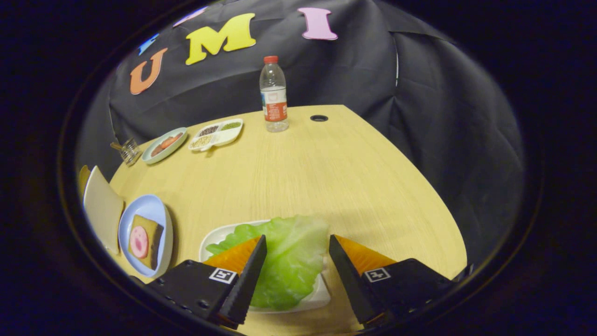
In this image, is the surface at <300, 208> over 0.085 metres away from the camera?
Yes.
depth of the surface at <342, 234>
0.168 metres.
Of the surface at <211, 95> and the surface at <333, 223>, which lies nearer to the camera?
The surface at <333, 223>.
Which has more distance from the camera: the surface at <195, 93> or the surface at <263, 247>?
The surface at <195, 93>.
Checking: how far is the surface at <420, 231> from my camera right now?
0.150 metres.
